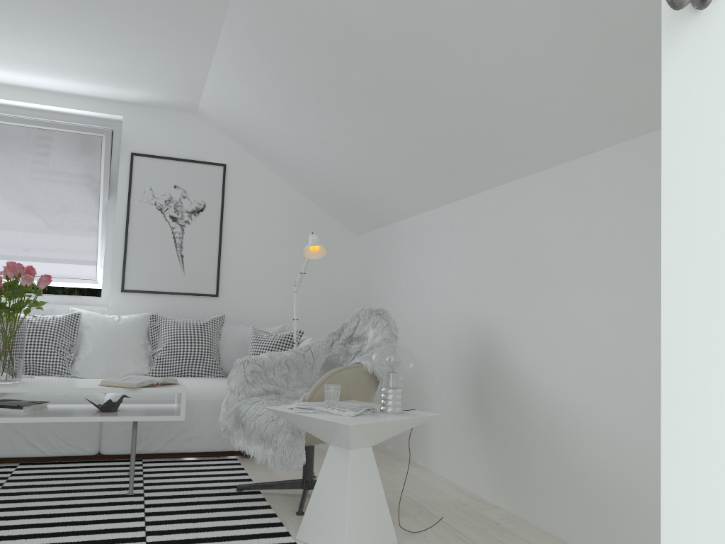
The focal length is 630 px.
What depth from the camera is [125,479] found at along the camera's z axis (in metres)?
3.31

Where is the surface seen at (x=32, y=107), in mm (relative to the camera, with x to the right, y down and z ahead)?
(-2467, -1232, 4700)

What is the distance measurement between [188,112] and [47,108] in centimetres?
102

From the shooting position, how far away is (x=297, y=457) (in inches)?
110

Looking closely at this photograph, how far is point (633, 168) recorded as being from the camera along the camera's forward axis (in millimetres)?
2403

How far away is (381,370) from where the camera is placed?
250 cm

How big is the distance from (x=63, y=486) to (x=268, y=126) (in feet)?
8.44

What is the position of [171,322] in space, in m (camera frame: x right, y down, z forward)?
(-1.35, 0.36, 4.43)

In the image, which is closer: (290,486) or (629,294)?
(629,294)

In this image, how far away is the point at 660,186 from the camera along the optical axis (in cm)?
227

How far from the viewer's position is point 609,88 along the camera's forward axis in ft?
7.41

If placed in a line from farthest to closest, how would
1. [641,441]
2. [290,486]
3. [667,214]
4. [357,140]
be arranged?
1. [357,140]
2. [290,486]
3. [641,441]
4. [667,214]

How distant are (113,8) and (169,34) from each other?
0.35 m

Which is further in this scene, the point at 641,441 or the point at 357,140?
the point at 357,140

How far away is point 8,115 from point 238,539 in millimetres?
3558

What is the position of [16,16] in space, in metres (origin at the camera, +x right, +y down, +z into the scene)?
(-1.91, -1.41, 3.47)

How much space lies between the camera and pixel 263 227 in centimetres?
514

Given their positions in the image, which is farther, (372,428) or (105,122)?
(105,122)

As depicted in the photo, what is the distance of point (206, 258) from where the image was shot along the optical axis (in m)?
4.96

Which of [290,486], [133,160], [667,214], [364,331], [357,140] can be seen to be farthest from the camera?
[133,160]

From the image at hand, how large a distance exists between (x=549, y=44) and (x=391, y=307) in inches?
103

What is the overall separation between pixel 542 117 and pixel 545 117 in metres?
0.01

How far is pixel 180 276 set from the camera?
4886 millimetres
